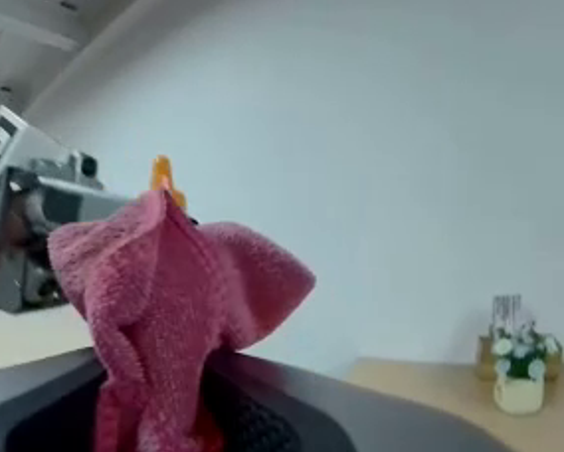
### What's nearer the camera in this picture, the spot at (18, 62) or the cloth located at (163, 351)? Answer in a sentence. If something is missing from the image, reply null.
The cloth located at (163, 351) is nearer the lens.

